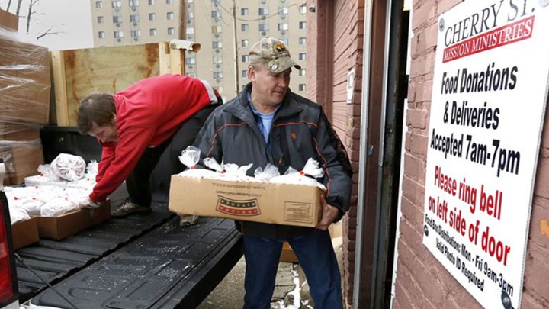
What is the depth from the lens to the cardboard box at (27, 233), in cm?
260.2
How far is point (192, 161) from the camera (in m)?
2.10
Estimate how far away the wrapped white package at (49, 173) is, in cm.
402.3
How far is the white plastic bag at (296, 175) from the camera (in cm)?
198.0
